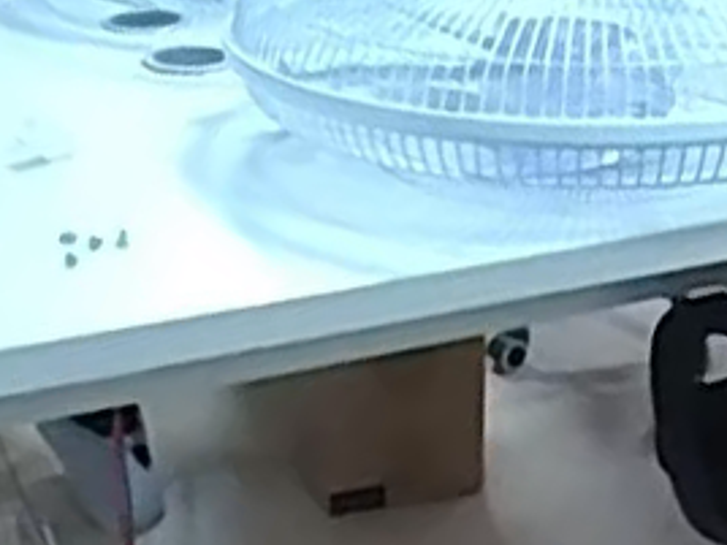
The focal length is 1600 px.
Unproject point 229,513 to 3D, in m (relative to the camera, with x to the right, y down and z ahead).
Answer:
(-0.173, 0.315, 2.094)

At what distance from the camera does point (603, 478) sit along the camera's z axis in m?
2.220

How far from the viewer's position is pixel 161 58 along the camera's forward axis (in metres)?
1.243

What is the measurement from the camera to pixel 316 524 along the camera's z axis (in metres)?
2.153

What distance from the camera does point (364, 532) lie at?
7.095 ft

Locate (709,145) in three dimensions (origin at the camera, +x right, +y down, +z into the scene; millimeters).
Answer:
(182, -67, 831)

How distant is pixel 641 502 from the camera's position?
215.7 cm

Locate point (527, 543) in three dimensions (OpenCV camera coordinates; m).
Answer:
(0.229, 0.378, 2.203)

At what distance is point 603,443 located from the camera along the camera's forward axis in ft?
7.487

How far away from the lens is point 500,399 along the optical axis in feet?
8.226

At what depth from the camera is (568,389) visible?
2435 mm

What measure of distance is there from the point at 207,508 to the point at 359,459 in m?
0.223

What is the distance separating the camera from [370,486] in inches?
86.58

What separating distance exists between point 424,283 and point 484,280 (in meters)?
0.048

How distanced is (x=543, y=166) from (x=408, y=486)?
1.415 m

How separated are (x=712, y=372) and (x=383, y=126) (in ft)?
1.659

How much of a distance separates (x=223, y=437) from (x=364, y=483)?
0.202 metres

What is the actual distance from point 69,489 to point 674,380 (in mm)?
1143
